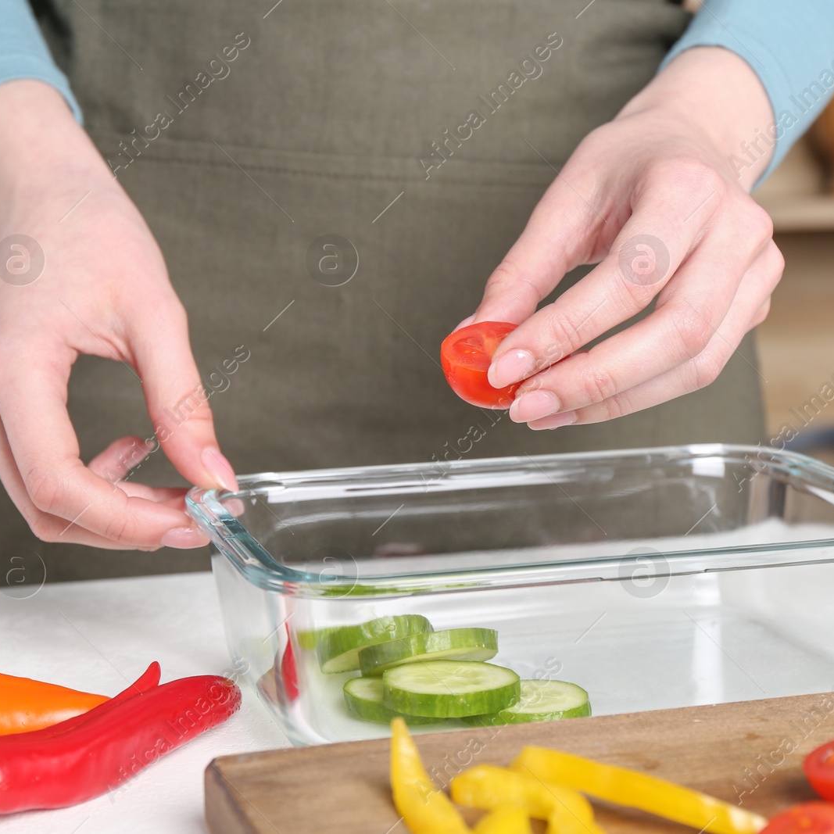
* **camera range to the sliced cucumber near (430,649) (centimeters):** 51.8
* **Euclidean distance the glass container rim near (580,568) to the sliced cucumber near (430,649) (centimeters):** 5.3
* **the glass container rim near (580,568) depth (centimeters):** 50.2
